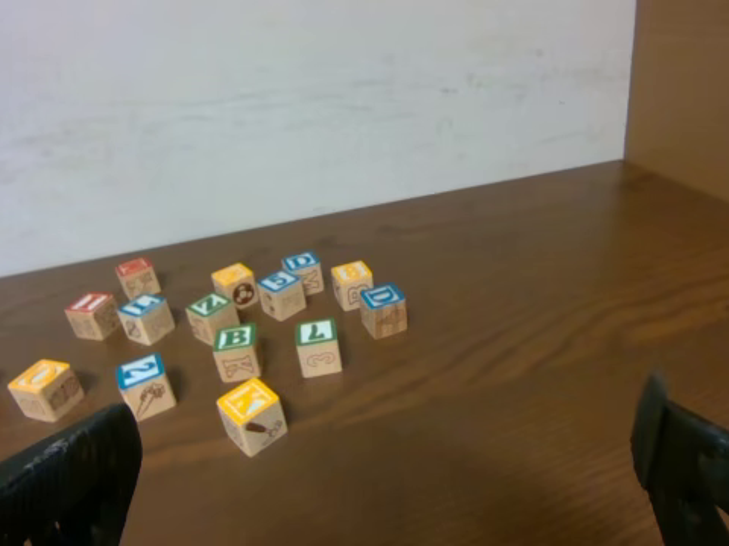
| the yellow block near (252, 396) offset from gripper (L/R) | Left: 3 inches |
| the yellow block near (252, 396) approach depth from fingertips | 7 inches |
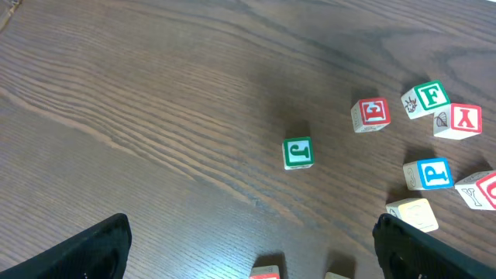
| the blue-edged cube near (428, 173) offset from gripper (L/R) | Right: 7 inches |
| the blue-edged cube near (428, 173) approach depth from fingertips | 6 inches |
